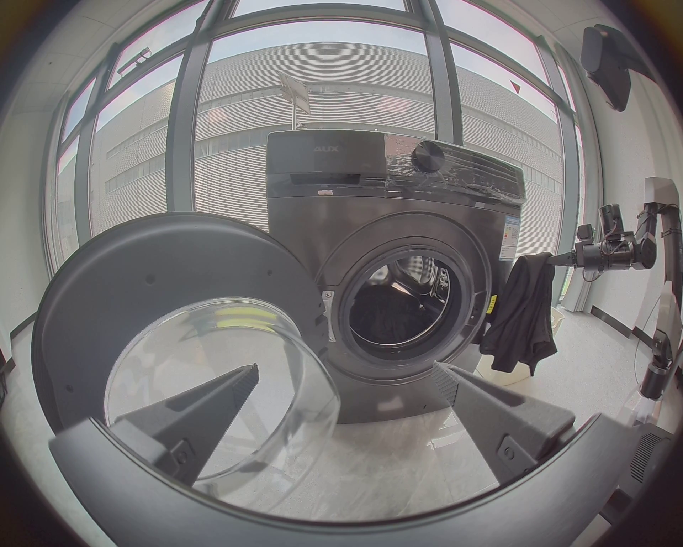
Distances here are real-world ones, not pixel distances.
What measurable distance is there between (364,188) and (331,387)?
0.322 metres

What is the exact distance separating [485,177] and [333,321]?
1.499 feet

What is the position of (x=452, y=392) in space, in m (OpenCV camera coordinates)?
(0.056, 0.059, 0.074)

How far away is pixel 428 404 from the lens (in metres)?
0.530

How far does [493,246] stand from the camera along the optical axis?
357 mm

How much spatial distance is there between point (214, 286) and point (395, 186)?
0.314 meters

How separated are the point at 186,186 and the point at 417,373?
1390mm

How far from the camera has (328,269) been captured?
363 millimetres

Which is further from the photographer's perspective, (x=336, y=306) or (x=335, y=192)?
(x=336, y=306)

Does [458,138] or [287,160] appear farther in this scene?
[458,138]

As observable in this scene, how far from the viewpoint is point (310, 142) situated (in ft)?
0.914

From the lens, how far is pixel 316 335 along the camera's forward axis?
0.330 m

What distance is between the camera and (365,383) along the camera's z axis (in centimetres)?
46.4

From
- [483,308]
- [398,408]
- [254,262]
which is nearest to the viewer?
[254,262]

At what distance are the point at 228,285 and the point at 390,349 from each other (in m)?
0.472

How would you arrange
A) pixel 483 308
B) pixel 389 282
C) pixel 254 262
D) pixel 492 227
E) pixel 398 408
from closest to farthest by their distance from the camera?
1. pixel 254 262
2. pixel 492 227
3. pixel 483 308
4. pixel 398 408
5. pixel 389 282

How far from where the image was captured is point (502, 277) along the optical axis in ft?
1.264

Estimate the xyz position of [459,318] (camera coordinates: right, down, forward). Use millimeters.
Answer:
(305, 118, 420)

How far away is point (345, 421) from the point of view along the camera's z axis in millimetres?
532

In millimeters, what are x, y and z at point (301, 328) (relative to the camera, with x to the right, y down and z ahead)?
(-64, 89, 289)

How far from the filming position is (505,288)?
0.393 meters

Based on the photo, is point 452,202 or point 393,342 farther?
point 393,342

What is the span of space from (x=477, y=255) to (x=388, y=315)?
342 mm
